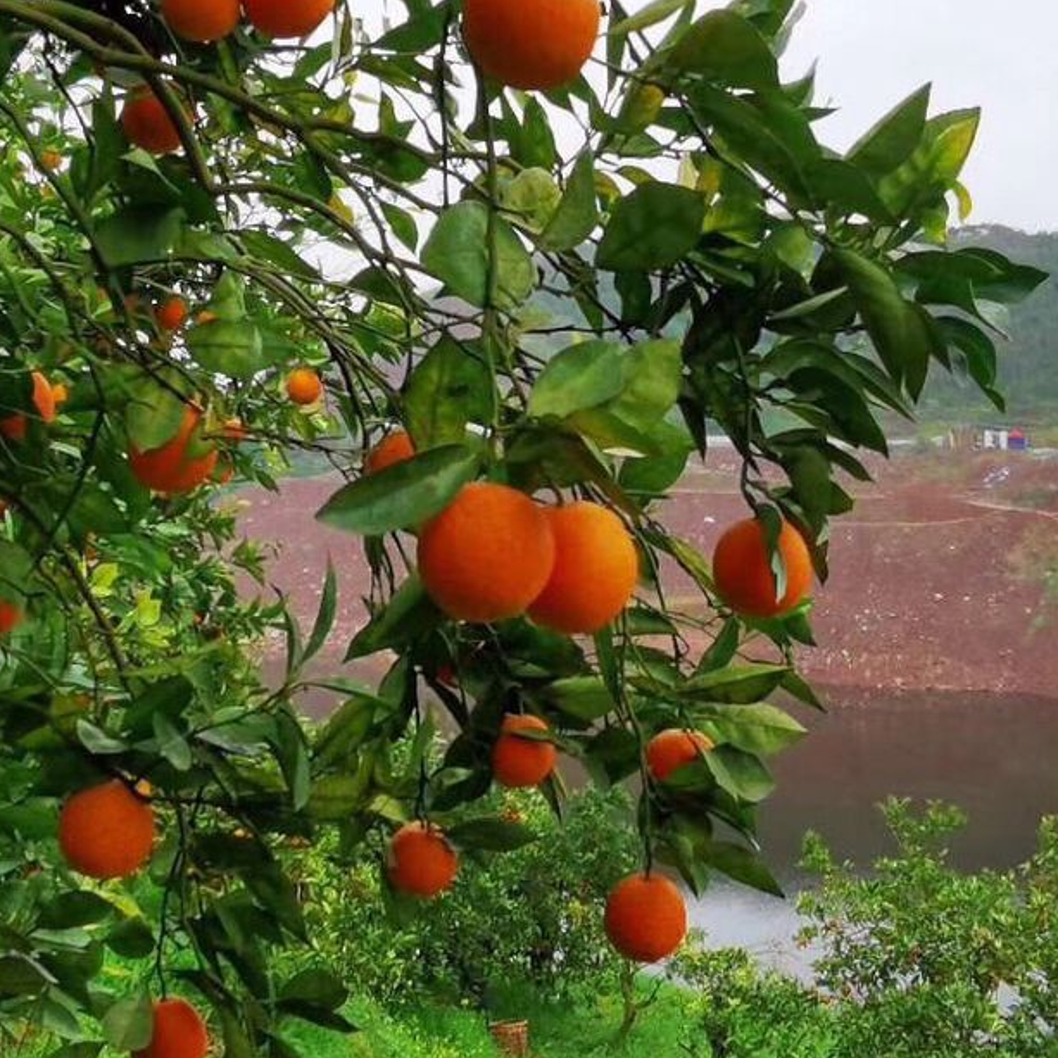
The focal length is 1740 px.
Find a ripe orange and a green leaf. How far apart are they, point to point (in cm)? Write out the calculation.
Ripe orange: at (529, 16), depth ≈ 88.2 cm
Green leaf: at (403, 492), depth ≈ 79.7 cm
Gap in the image plane ≈ 24.8 cm
Depth gap = 88.2 - 79.7 = 8.5 cm
Straight-line distance = √(gap in the image plane² + depth gap²) = √(24.8² + 8.5²) = 26.2 cm
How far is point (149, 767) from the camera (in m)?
1.226
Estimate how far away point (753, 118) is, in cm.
86.8
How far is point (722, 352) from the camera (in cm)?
99.2
